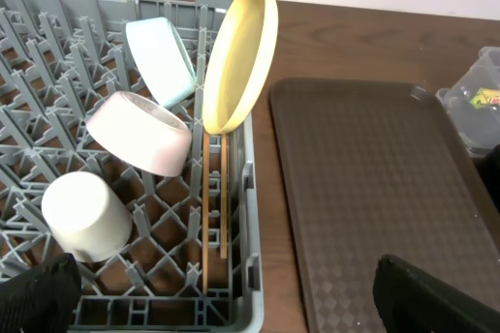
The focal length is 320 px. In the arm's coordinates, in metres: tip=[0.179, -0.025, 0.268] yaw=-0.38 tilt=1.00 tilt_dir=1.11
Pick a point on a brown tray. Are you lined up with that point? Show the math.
Brown tray: at (388, 195)
Spot straight below the gripper: (187, 327)
Offset right in the picture ≈ 0.272 m
Offset up in the picture ≈ 0.169 m
Picture right, in the arm's axes = (cos(yaw), sin(yaw)) = (cos(-0.38), sin(-0.38)) = (0.929, -0.371)
Picture up, in the arm's axes = (-sin(yaw), cos(yaw)) = (0.371, 0.929)
Move = offset right * picture right + offset up * picture up = 0.272 * (0.929, -0.371) + 0.169 * (0.371, 0.929) = (0.315, 0.056) m
Goal = tip + move = (0.179, -0.025) + (0.315, 0.056) = (0.494, 0.031) m
Length of the move = sqrt(0.315^2 + 0.056^2) = 0.320 m
Lined up (within 0.02 m)? 0.320 >= 0.02, so no
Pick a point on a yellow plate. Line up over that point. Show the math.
Yellow plate: at (243, 49)
Spot straight below the gripper: (187, 327)
Offset right in the picture ≈ 0.050 m
Offset up in the picture ≈ 0.322 m
Picture right, in the arm's axes = (cos(yaw), sin(yaw)) = (cos(-0.38), sin(-0.38)) = (0.929, -0.371)
Picture up, in the arm's axes = (-sin(yaw), cos(yaw)) = (0.371, 0.929)
Move = offset right * picture right + offset up * picture up = 0.050 * (0.929, -0.371) + 0.322 * (0.371, 0.929) = (0.166, 0.281) m
Goal = tip + move = (0.179, -0.025) + (0.166, 0.281) = (0.345, 0.256) m
Length of the move = sqrt(0.166^2 + 0.281^2) = 0.326 m
Lined up before moving (within 0.02 m)? 0.326 >= 0.02, so no
